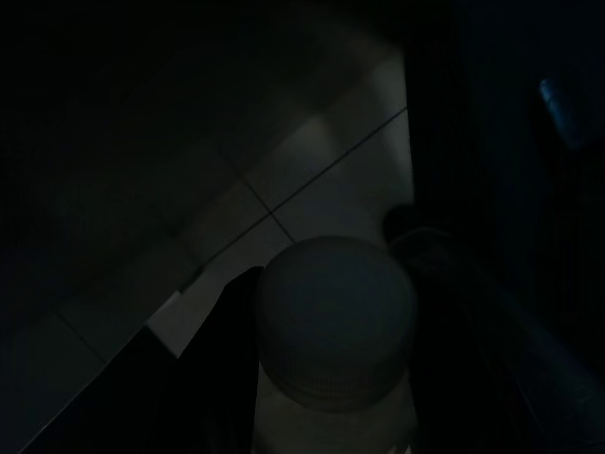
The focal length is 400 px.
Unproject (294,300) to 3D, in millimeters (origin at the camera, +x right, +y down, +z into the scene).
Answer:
(-2, 14, 78)

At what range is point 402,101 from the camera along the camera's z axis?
0.596 metres

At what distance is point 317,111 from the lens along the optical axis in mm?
608

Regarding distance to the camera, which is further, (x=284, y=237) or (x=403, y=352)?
(x=284, y=237)

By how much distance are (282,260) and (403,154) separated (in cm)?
56.8

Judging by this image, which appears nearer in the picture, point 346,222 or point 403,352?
point 403,352

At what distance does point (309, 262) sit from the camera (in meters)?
0.084

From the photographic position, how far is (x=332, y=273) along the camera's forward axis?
8.1 centimetres

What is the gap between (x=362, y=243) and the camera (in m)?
0.090

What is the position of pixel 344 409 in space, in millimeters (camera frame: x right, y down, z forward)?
(8, 36, 78)

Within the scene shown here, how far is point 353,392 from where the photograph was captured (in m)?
0.074

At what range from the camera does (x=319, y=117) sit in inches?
24.19

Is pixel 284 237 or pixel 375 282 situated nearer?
pixel 375 282

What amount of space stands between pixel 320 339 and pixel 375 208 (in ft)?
1.931

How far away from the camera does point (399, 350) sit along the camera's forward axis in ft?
0.244

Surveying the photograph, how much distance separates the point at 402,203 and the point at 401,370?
582 millimetres

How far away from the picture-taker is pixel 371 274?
0.267 ft

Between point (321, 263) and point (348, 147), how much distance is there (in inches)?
22.07

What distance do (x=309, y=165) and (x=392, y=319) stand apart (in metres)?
0.575

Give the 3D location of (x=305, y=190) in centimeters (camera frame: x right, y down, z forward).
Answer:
(0.5, -5.9, 65.1)

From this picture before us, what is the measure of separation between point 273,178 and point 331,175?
9.4cm
